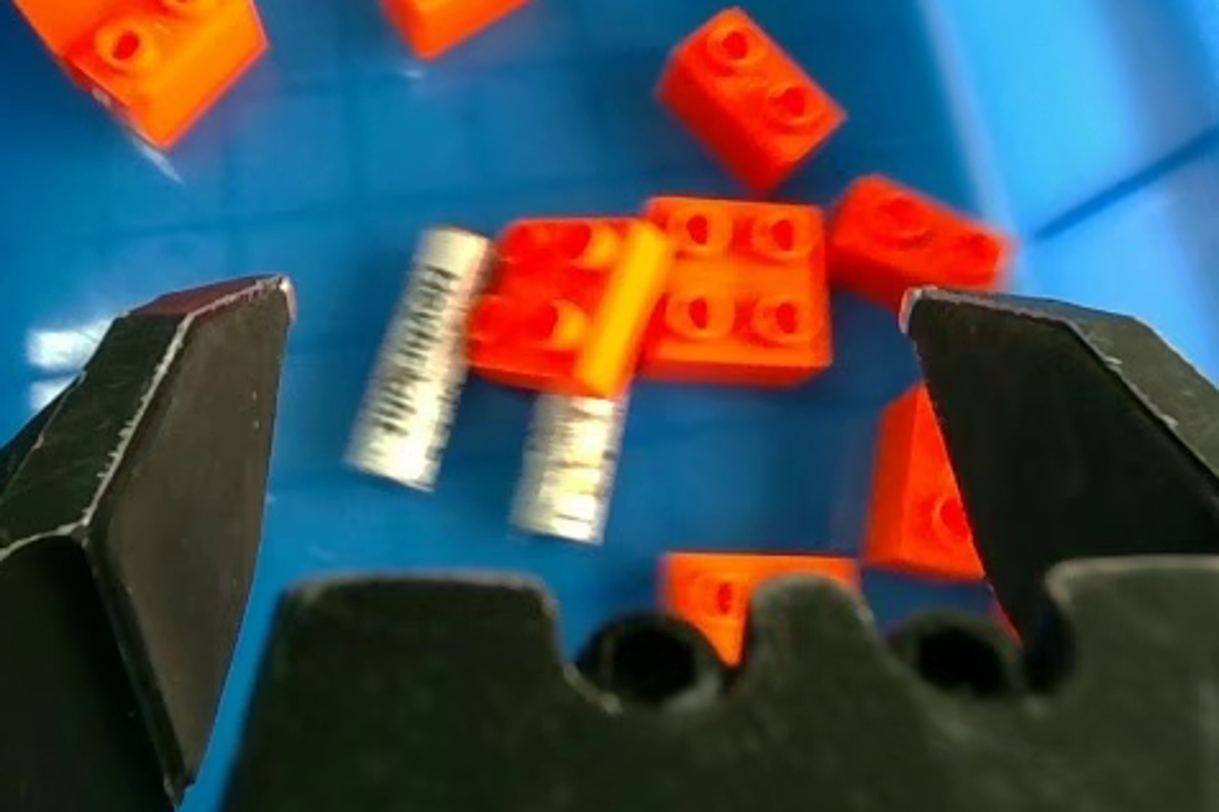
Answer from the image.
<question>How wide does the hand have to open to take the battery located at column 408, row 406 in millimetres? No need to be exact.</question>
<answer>14mm</answer>
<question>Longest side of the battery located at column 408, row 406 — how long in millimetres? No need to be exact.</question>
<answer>44mm</answer>
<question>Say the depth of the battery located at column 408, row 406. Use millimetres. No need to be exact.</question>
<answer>171mm</answer>
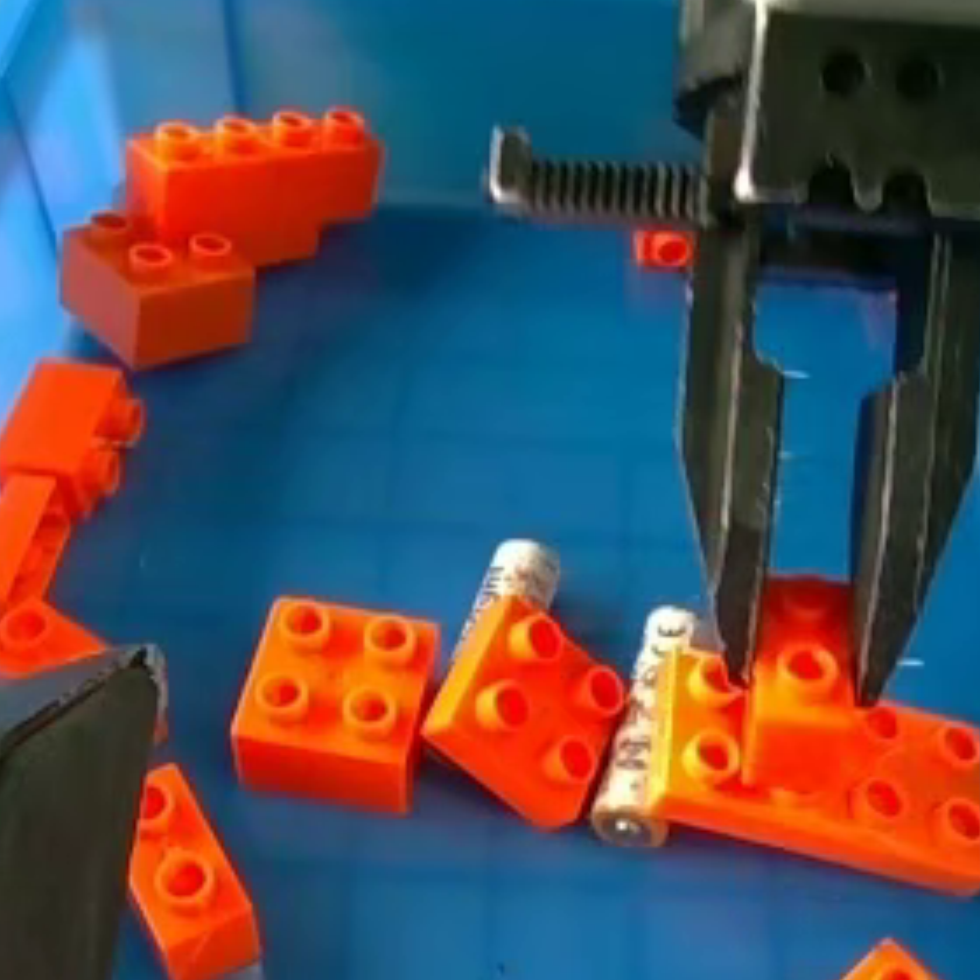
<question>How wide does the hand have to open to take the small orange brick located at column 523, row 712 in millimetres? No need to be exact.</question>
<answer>28mm</answer>
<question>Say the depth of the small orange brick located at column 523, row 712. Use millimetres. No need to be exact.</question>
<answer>219mm</answer>
